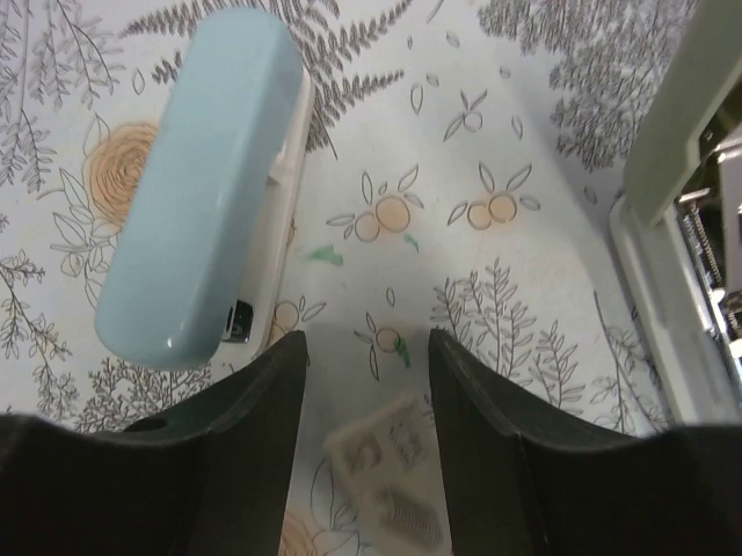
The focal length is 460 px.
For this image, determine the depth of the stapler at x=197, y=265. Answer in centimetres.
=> 11.1 centimetres.
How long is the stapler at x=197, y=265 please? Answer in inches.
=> I'd say 3.9 inches.
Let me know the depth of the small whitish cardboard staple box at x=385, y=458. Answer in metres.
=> Estimated at 0.153 metres.
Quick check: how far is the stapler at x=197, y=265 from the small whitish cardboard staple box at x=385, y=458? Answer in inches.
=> About 3.5 inches.
